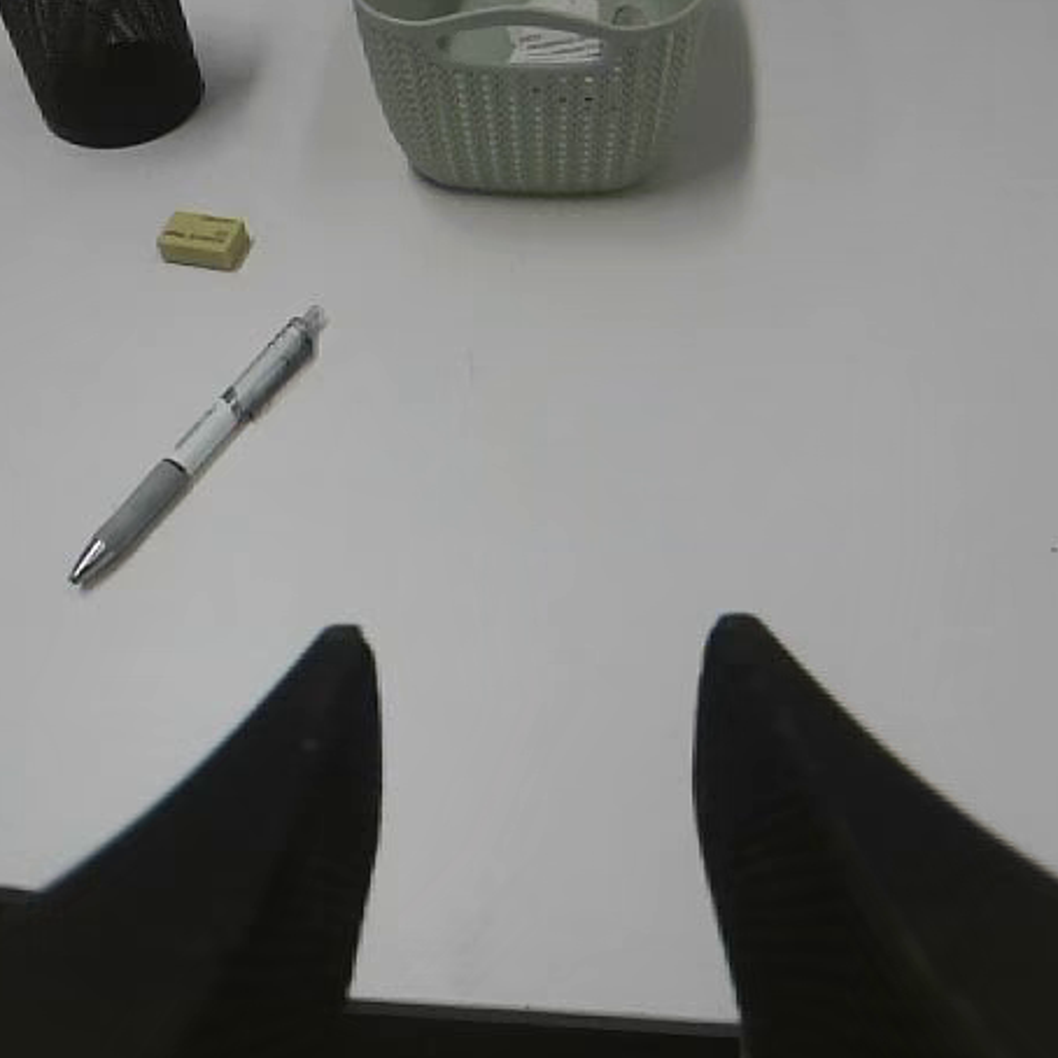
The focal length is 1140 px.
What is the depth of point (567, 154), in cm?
49.4
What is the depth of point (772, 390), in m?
0.445
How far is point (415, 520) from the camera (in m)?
0.410
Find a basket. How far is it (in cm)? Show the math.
Location: (534, 96)
Edges: (371, 76), (695, 76)
Size in the image = 695 - 371 = 324 px
Physical size ≈ 13.6 cm
Distance = focal length × physical size / size in the image = 1140 × 13.6 / 324 = 47.9 cm
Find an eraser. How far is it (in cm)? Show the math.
Location: (206, 241)
Edges: (160, 234), (250, 247)
Size in the image = √((250 - 160)² + (247 - 234)²) = 91 px
Physical size ≈ 3.8 cm
Distance = focal length × physical size / size in the image = 1140 × 3.8 / 91 = 47.6 cm
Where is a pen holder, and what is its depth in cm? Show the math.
Location: (96, 50)
Edges: (19, 61), (183, 14)
Size in the image = √((183 - 19)² + (61 - 14)²) = 171 px
Physical size ≈ 7.5 cm
Distance = focal length × physical size / size in the image = 1140 × 7.5 / 171 = 50.0 cm
